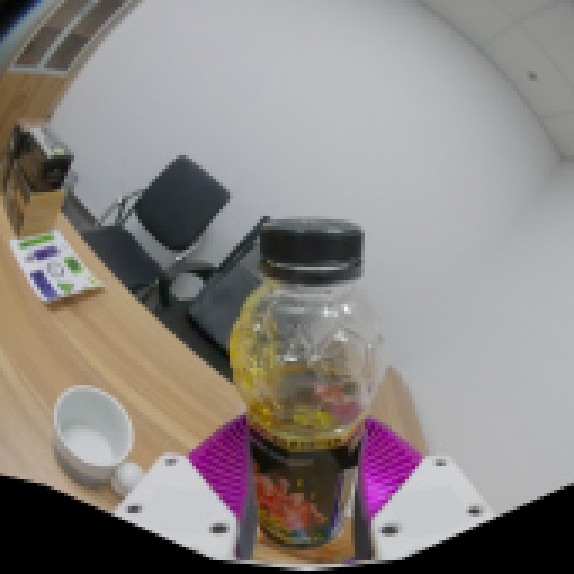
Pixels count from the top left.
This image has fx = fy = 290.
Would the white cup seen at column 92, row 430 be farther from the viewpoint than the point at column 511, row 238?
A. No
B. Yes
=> A
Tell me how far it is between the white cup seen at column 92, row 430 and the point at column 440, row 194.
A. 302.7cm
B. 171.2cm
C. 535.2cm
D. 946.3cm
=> B
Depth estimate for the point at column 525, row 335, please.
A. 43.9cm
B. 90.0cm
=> B
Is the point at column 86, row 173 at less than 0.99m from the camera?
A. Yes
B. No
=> B
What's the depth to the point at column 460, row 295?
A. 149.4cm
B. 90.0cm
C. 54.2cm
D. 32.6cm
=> A
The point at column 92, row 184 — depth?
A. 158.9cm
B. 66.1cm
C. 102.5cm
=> A
